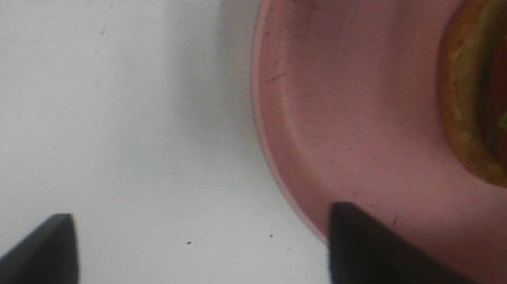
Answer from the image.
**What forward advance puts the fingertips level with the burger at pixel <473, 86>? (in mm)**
approx. 92 mm

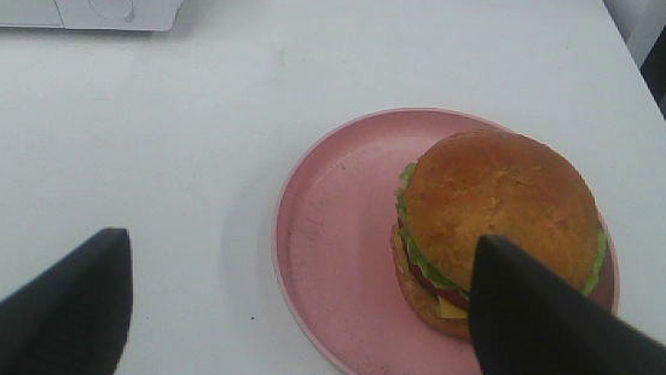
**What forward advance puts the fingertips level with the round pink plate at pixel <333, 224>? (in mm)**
approx. 247 mm

